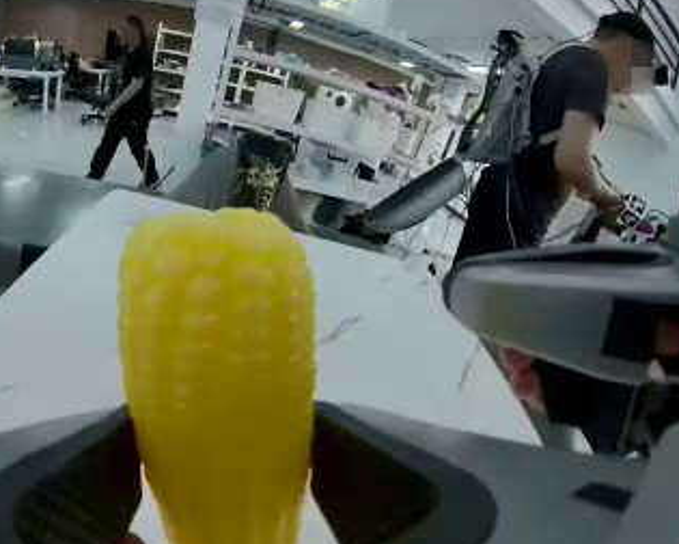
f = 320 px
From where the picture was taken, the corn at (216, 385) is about 65mm away.
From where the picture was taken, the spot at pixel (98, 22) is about 3508mm away.
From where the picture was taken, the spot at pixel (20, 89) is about 3091mm away.
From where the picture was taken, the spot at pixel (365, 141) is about 2366mm away.
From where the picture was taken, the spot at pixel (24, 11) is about 2792mm away.
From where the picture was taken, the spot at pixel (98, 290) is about 306mm away.
